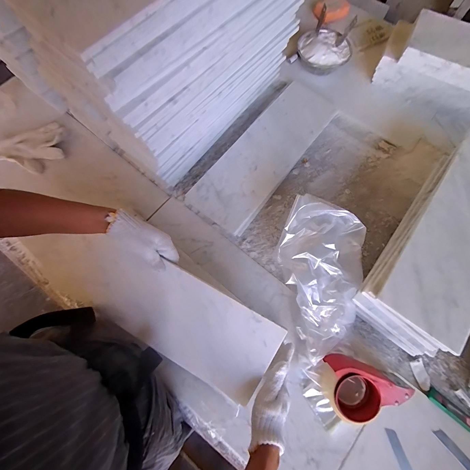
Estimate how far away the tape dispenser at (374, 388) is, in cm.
45.6
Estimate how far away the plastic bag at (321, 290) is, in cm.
49.4
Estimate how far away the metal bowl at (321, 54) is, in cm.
72.5
